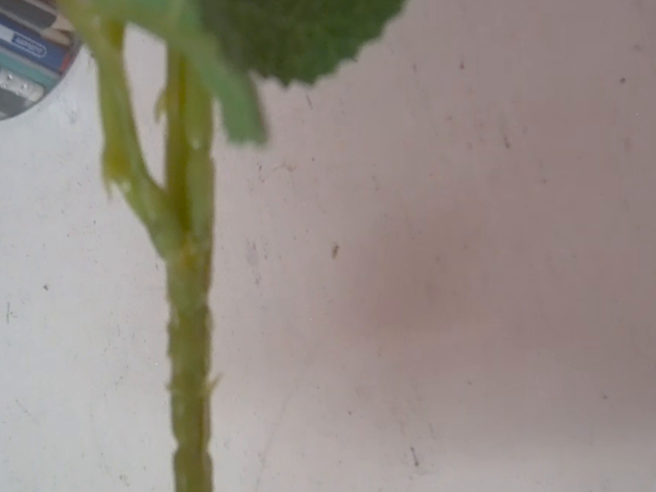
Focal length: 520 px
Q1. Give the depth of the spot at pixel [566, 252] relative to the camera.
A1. About 0.153 meters.

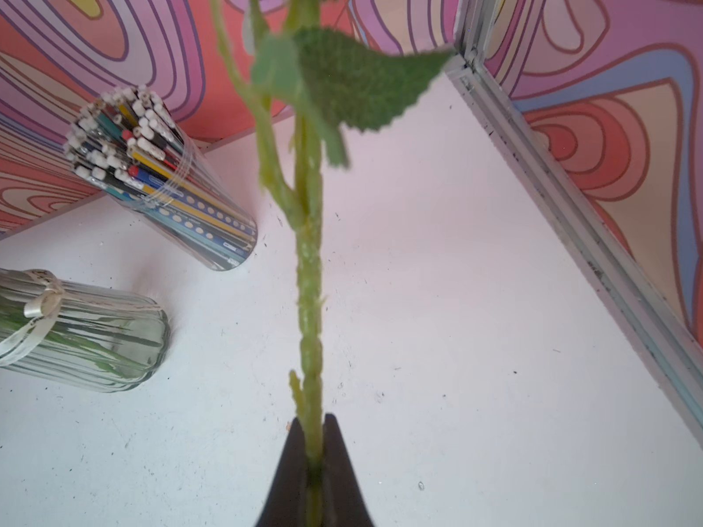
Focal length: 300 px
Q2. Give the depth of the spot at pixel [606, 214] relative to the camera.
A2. About 0.366 meters.

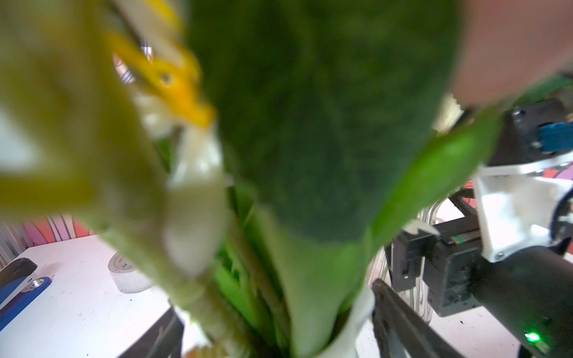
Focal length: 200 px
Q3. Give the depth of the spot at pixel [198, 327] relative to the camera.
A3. About 0.069 meters.

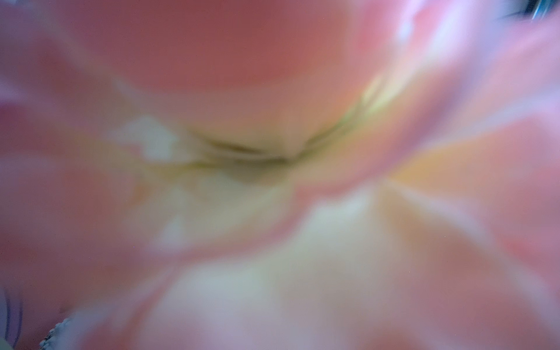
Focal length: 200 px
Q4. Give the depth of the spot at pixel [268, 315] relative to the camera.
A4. About 0.069 meters.

